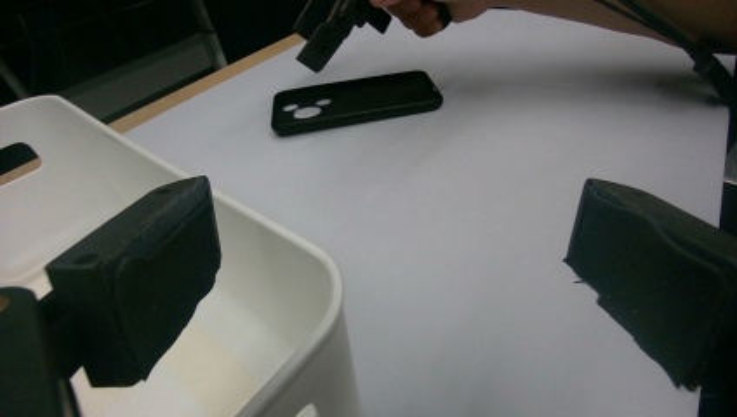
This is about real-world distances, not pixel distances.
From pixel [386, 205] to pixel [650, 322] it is 20.3 centimeters.
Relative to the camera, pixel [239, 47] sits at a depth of 225.1 centimeters.
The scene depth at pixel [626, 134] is 30.1 centimeters.
